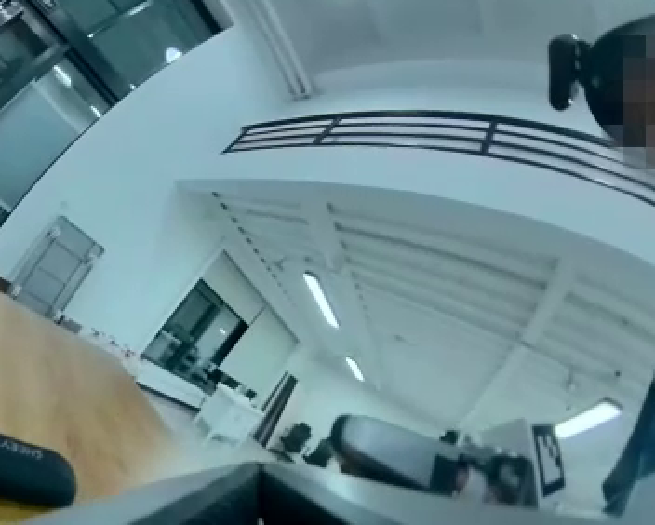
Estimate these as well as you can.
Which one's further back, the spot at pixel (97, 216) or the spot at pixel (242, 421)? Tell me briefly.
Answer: the spot at pixel (242, 421)
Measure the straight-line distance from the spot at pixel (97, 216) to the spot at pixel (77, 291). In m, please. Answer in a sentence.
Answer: My estimate is 0.81 m.
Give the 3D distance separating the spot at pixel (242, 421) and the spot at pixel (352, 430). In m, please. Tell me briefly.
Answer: approx 4.06 m
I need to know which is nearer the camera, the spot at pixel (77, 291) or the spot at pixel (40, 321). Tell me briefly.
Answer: the spot at pixel (40, 321)
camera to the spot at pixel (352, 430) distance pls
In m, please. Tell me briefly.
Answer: Roughly 0.14 m.
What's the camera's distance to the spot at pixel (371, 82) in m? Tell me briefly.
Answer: Looks like 3.33 m.
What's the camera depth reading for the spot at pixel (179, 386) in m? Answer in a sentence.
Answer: That's 3.32 m.
